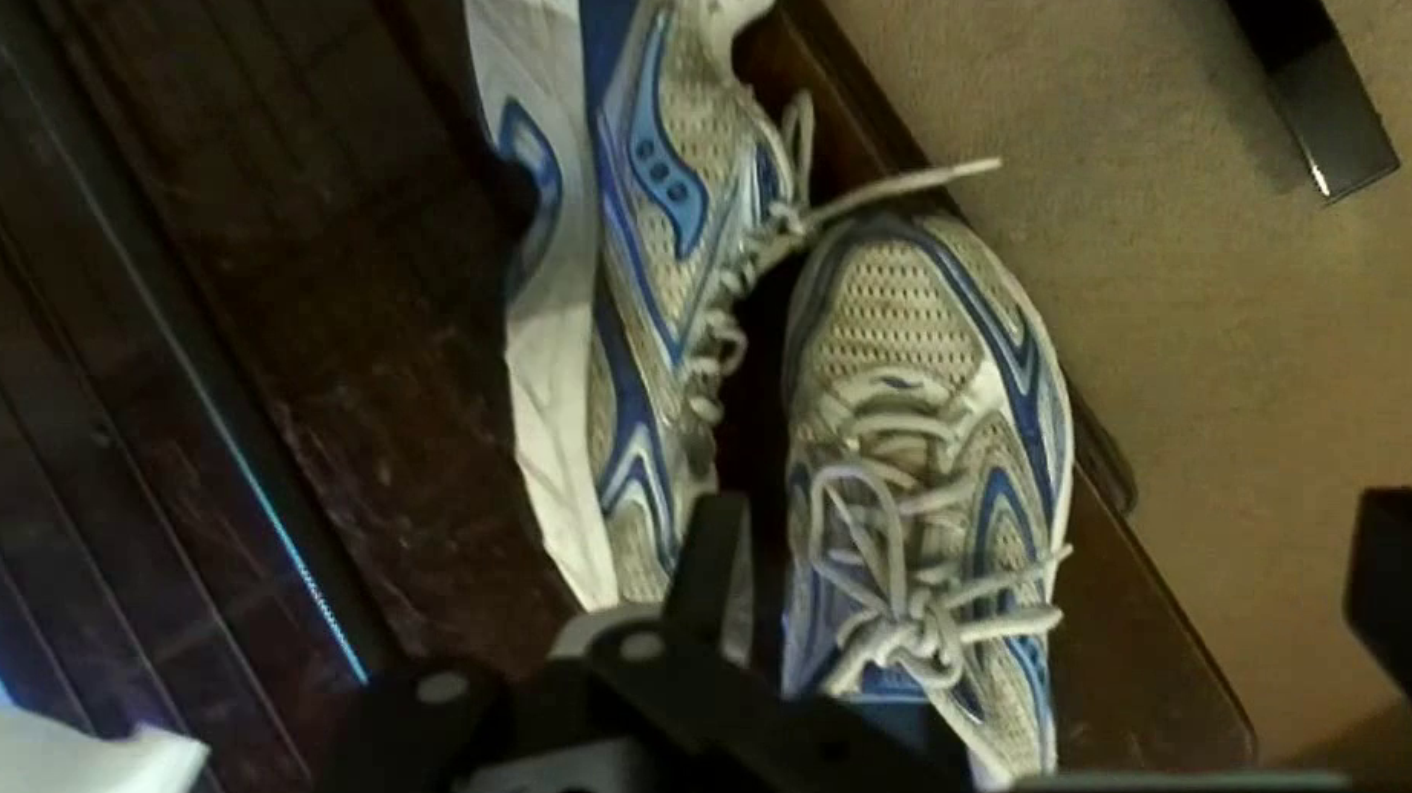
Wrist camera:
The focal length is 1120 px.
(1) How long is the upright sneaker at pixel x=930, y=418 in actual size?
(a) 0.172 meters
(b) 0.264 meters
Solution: a
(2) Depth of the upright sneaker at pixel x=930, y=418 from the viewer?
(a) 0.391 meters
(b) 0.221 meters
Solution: a
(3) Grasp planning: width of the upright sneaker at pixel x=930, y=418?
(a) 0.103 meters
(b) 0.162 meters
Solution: a
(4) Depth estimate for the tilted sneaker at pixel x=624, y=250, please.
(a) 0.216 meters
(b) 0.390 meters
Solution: b
